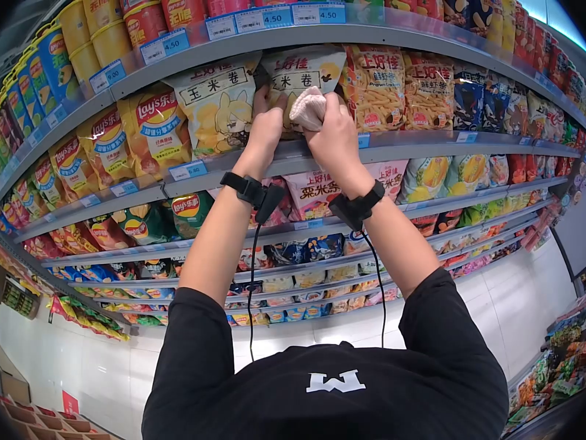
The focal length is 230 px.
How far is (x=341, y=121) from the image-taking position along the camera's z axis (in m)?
0.308

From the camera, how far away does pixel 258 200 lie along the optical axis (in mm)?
350

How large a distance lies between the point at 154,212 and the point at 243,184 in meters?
0.397

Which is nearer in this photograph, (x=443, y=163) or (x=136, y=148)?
(x=136, y=148)

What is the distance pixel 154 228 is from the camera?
562mm

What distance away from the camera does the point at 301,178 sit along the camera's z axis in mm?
499

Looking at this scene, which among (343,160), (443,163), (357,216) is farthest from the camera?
(443,163)

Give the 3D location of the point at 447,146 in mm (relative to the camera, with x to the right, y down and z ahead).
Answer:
(394, -185, 450)

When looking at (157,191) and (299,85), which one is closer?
(299,85)

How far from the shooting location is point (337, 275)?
0.951 meters

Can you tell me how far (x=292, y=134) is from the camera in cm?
40.6

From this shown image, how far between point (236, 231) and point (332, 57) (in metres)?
0.315

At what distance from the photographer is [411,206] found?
2.029 feet

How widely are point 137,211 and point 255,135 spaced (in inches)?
16.26

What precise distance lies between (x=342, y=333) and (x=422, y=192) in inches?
45.21

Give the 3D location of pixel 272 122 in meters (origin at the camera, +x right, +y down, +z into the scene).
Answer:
(-0.030, -0.145, 0.312)

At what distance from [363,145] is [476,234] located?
981 mm

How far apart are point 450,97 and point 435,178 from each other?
0.235m

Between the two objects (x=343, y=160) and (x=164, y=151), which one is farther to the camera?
(x=164, y=151)

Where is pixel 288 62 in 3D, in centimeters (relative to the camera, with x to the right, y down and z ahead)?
(-0.6, -26.9, 31.8)

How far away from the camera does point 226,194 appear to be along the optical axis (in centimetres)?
31.7

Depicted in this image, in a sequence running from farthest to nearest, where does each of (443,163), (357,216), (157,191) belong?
1. (443,163)
2. (157,191)
3. (357,216)

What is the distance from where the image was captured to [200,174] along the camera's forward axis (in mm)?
426
